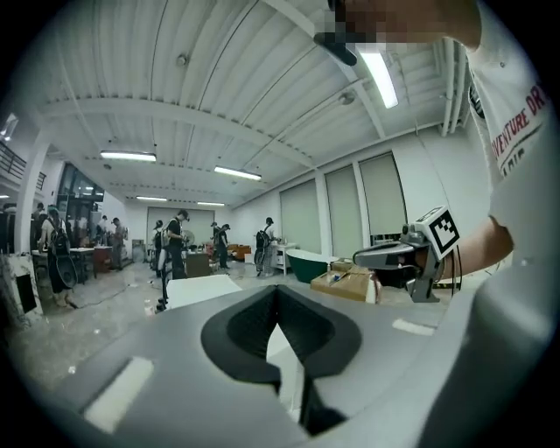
I need to know which of the point at (198, 179) and the point at (284, 136) is farther from the camera.
Answer: point at (198, 179)
how far away is the point at (204, 139) from the camera in this shot
Answer in metres. Round it. Leave out the unit.
Answer: 2.1
The point at (236, 155) closer than 1.2 m to the lens?
Answer: no
Please estimate how far the point at (284, 136) lies from the point at (154, 215). Answer in metres. Round it. Leave out the unit.
Answer: 5.7
farther from camera: the point at (346, 215) or the point at (154, 215)?
Answer: point at (154, 215)
the depth at the point at (238, 126), in metres? Round it. Leave out the unit.
Answer: 1.9
how far between the point at (346, 215) and the point at (204, 139)
Answer in metres. Round it. Leave out the unit.
Answer: 3.5
